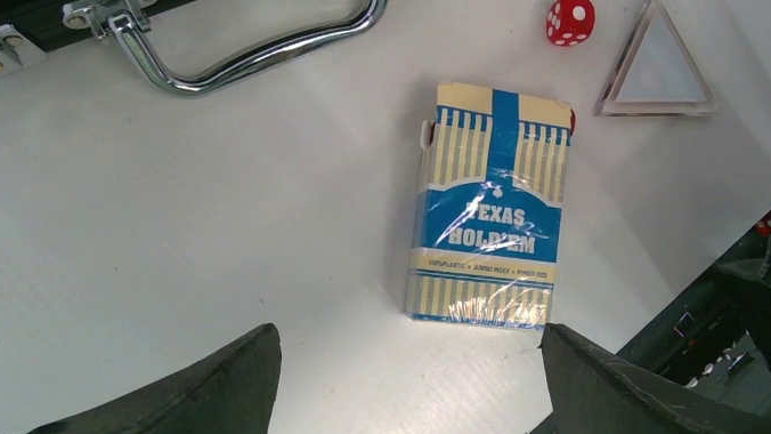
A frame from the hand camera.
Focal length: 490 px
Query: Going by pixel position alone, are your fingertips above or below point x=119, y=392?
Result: Above.
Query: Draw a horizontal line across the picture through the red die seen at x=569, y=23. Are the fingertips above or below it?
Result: Below.
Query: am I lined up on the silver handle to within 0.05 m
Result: Nope.
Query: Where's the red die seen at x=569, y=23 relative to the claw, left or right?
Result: Right.
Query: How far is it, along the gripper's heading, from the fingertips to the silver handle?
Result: 0.107 m.
